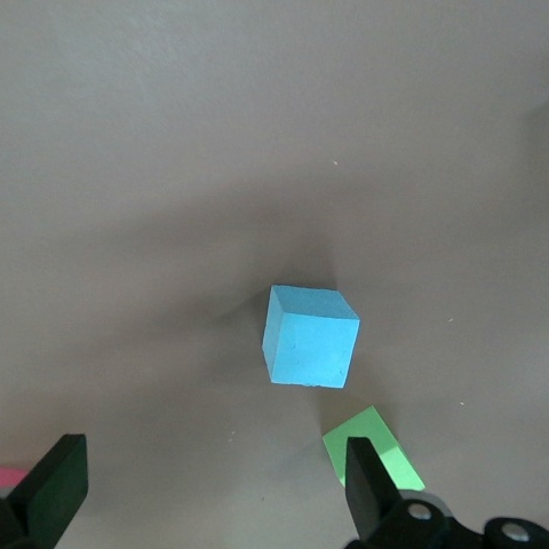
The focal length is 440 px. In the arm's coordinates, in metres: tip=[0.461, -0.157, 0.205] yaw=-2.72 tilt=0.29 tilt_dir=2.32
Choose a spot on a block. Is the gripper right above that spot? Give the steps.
Block: pixel (312, 326)
Where the gripper would land: (207, 261)
Error right in the image ≈ 0.076 m
Error up in the image ≈ -0.038 m
Image right, in the arm's axes = (cos(yaw), sin(yaw)) = (cos(-2.72), sin(-2.72)) = (-0.912, -0.409)
Image up, in the arm's axes = (-sin(yaw), cos(yaw)) = (0.409, -0.912)
Move = error right × image right + error up × image up = 0.076 × (-0.912, -0.409) + (-0.038) × (0.409, -0.912) = (-0.085, 0.004) m
Target = tip + move = (0.461, -0.157) + (-0.085, 0.004) = (0.376, -0.153) m
Distance to move = √((-0.085)² + 0.004²) = 0.085 m
Lined up (within 0.02 m)? 0.085 ≥ 0.02, so no
